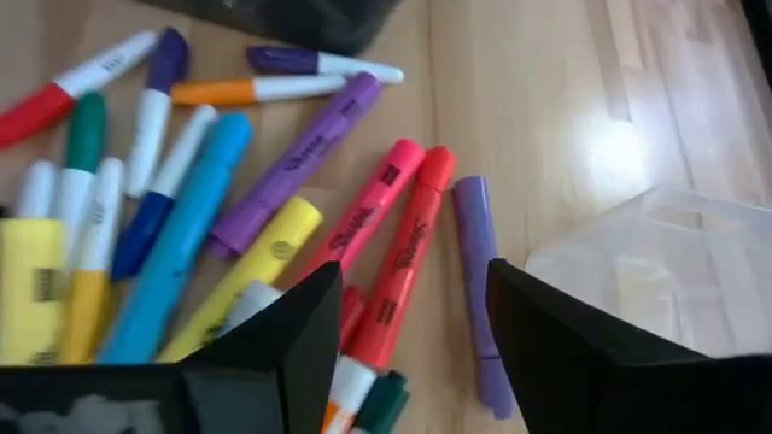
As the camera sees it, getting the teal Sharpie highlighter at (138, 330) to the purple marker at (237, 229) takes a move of 3 centimeters to the right, 4 centimeters up and 2 centimeters forward.
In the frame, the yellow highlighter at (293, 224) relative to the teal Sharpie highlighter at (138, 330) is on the right.
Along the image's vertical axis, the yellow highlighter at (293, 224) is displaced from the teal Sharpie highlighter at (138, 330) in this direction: up.
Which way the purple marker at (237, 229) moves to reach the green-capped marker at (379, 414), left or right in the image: right.
